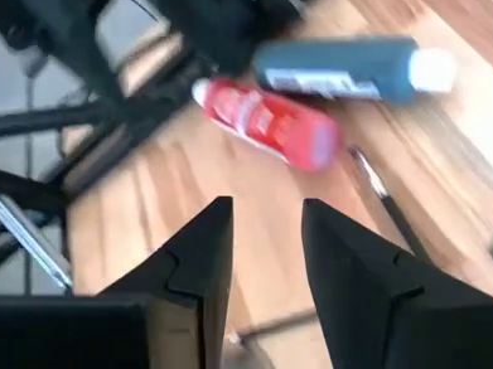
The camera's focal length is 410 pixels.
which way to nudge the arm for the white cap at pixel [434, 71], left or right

Right, no doubt.

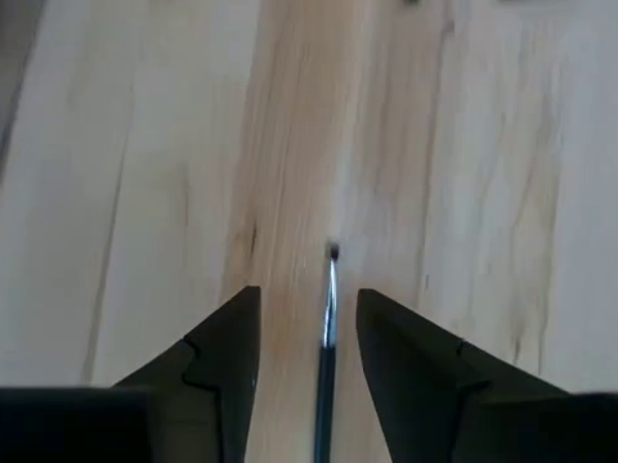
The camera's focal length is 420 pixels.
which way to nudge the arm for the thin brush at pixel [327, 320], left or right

Right, no doubt.

